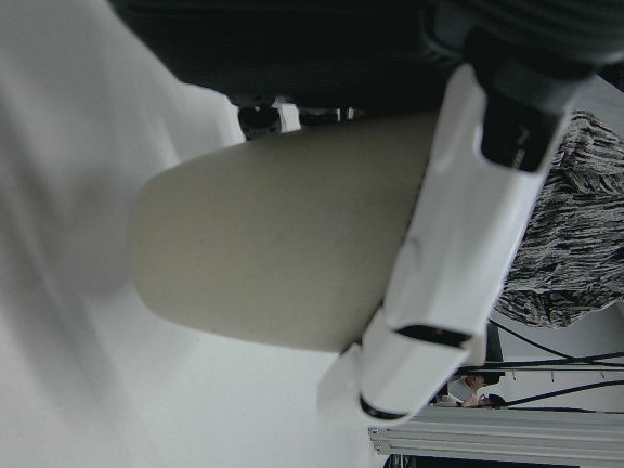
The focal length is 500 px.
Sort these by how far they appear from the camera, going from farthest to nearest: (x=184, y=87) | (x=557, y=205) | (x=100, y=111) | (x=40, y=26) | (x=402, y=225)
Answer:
(x=557, y=205), (x=184, y=87), (x=100, y=111), (x=40, y=26), (x=402, y=225)

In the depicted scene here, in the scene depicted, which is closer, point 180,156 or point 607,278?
point 180,156

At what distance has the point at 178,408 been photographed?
23.4cm

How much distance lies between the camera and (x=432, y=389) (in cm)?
9.9

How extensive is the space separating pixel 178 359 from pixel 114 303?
0.054 m

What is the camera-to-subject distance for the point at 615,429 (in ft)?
1.875

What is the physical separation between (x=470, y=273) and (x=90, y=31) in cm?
17.3

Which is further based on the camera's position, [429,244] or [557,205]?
[557,205]

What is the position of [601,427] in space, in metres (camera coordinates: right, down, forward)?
(0.337, 0.225, 0.578)

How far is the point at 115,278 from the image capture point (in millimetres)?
196

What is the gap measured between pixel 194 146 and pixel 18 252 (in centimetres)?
12.1

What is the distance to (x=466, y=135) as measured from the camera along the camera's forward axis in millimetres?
76

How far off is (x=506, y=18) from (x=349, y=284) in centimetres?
6.2

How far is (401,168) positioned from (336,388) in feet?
0.173

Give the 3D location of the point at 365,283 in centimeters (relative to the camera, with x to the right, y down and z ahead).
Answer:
(1.2, 1.1, 10.9)

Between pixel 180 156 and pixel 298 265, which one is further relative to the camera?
pixel 180 156

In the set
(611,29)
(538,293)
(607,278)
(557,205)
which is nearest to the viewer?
(611,29)

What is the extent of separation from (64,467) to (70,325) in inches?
1.83

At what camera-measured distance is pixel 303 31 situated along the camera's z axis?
83mm

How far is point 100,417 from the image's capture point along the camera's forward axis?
0.603 feet

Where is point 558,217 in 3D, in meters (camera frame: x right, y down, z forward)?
(0.678, -0.046, 1.372)

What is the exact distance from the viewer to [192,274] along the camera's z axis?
128 millimetres

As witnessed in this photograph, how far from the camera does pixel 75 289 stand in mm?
175
